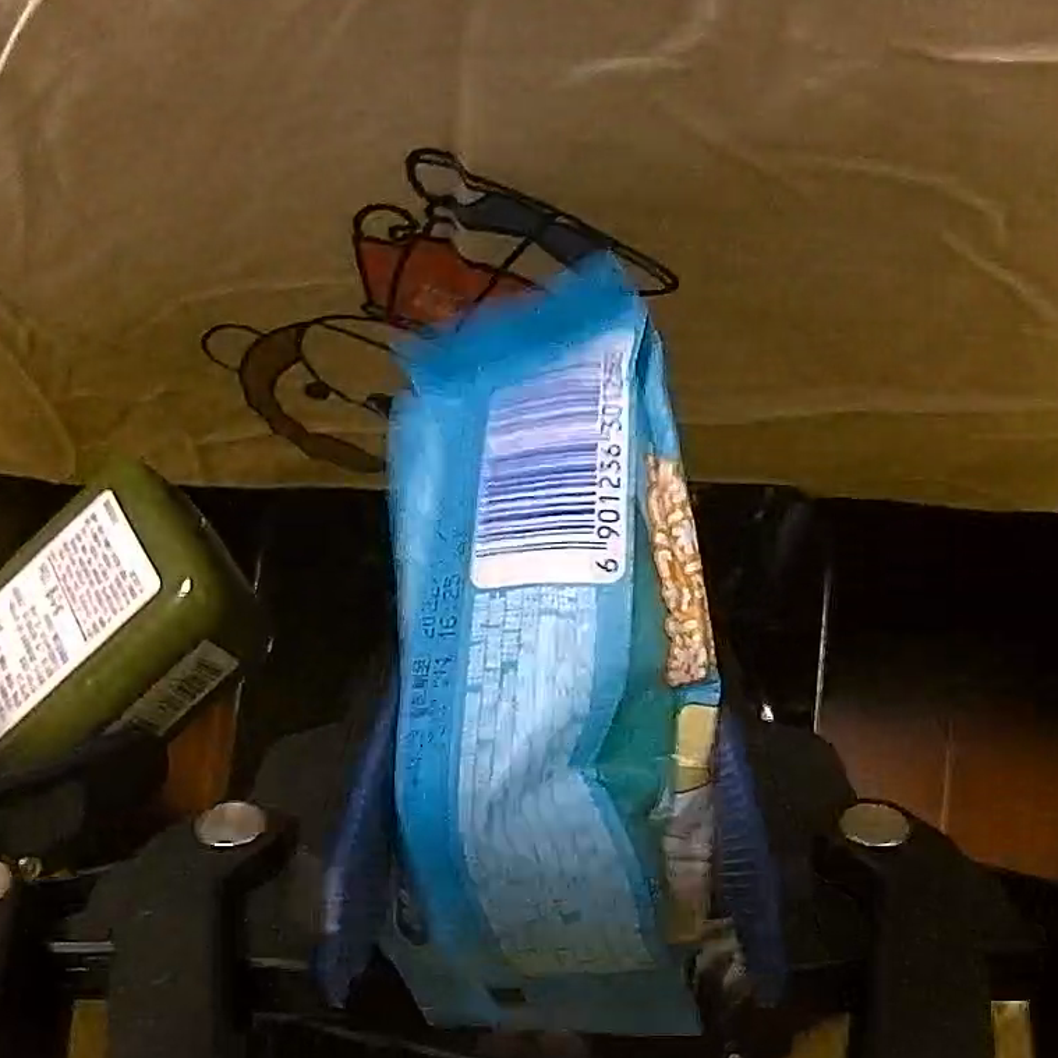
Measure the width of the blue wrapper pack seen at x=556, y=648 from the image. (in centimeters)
About 3.4 centimeters.
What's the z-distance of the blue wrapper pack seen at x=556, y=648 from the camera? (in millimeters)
About 86 millimeters.
